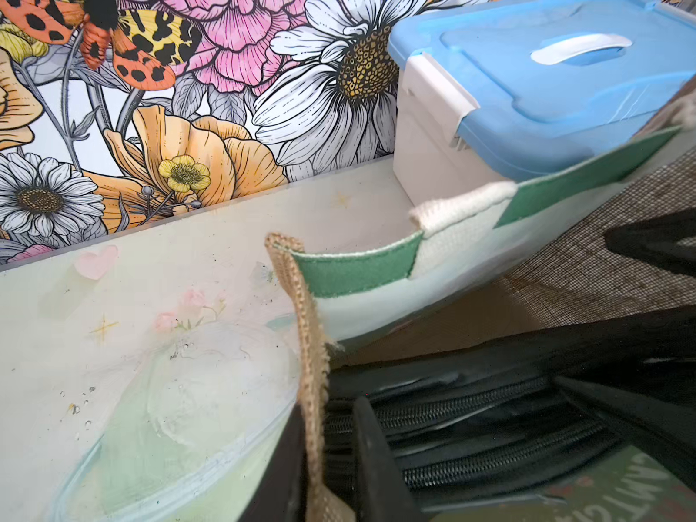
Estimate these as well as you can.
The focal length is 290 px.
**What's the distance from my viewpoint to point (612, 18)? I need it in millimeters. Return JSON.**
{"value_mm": 336}

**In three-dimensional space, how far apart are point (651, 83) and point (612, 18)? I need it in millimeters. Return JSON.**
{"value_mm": 129}

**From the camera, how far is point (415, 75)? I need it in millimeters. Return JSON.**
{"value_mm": 287}

